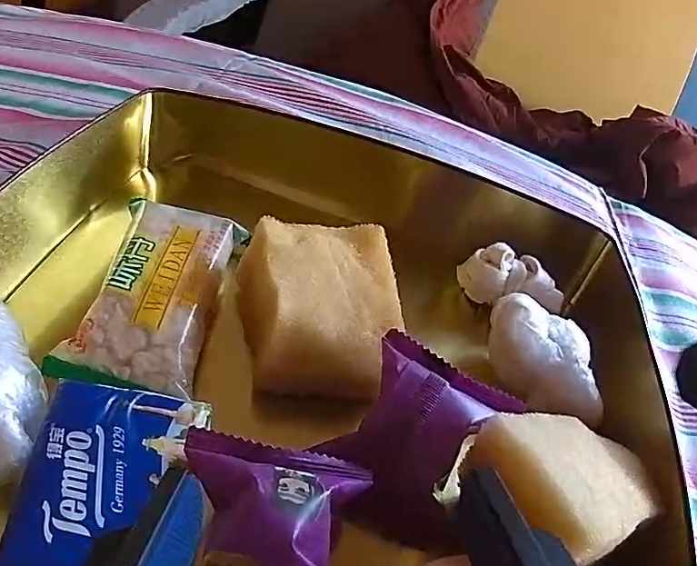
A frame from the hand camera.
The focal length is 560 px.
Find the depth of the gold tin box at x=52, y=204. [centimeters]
23.0
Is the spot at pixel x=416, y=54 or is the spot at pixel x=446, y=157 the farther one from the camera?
spot at pixel x=416, y=54
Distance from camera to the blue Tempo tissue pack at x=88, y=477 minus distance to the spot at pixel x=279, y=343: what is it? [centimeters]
-5.5
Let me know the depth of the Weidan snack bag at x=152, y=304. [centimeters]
19.5
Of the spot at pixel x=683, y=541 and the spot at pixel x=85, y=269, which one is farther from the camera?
spot at pixel x=85, y=269
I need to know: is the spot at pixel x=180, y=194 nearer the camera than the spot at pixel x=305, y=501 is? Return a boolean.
false
